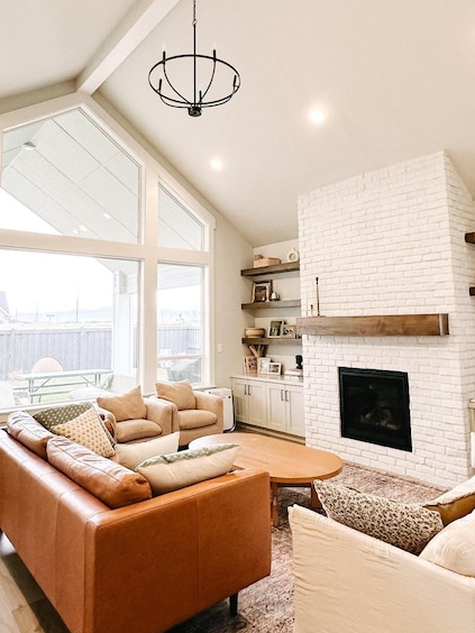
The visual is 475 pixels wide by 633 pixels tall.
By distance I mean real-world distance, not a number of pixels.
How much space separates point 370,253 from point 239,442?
2.39 meters

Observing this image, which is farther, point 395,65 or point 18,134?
point 18,134

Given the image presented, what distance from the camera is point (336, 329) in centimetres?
509

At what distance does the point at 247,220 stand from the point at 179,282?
1346 mm

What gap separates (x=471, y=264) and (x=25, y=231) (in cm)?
470

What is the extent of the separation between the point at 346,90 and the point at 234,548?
382 centimetres

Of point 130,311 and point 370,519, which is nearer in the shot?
point 370,519

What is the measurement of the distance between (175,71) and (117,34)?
78 cm

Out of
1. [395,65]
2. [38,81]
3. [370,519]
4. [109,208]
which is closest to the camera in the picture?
[370,519]

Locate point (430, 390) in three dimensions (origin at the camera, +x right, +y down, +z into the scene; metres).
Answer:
(1.82, 0.67, 4.45)

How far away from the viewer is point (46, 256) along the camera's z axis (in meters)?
5.29

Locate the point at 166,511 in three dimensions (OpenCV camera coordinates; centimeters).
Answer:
(-30, 81, 203)

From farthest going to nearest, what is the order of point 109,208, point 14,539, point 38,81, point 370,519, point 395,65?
point 109,208
point 38,81
point 395,65
point 14,539
point 370,519

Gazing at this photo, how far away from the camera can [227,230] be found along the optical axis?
6866mm

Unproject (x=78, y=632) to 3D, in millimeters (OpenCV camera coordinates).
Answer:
(-620, 1215, 1905)

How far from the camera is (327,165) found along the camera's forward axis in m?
5.05

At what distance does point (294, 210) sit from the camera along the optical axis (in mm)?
5966

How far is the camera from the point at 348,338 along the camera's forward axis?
16.9 feet

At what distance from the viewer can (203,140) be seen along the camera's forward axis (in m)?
5.54

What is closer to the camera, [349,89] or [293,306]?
[349,89]

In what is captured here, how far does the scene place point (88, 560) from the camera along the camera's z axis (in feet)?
6.01

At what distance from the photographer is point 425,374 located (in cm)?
450

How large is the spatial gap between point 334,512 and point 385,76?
11.7ft
